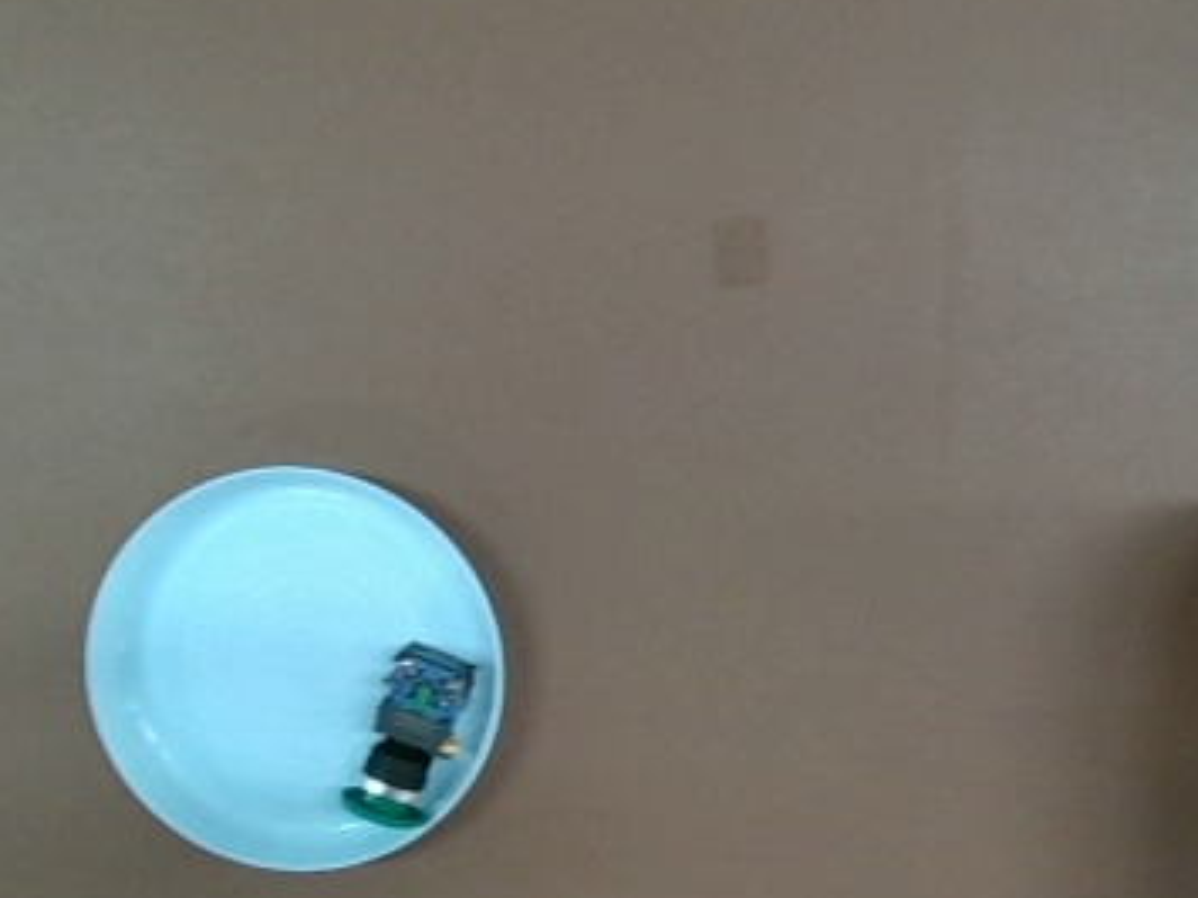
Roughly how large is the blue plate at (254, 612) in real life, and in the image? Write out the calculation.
True size ≈ 18.8 cm
Edges: (86, 668), (504, 668)
Size in pixels = 504 − 86 = 418 px
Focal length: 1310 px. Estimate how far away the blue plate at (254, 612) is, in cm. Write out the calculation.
Distance from the camera = focal length × true size ÷ size in pixels = 1310 × 18.8 ÷ 418 = 58.9 cm
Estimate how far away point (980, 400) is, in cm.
59.4
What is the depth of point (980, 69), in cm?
57.6
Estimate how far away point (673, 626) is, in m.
0.60
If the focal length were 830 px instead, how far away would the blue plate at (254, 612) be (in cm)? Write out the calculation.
Distance from the camera = focal length × true size ÷ size in pixels = 830 × 18.8 ÷ 418 = 37.3 cm
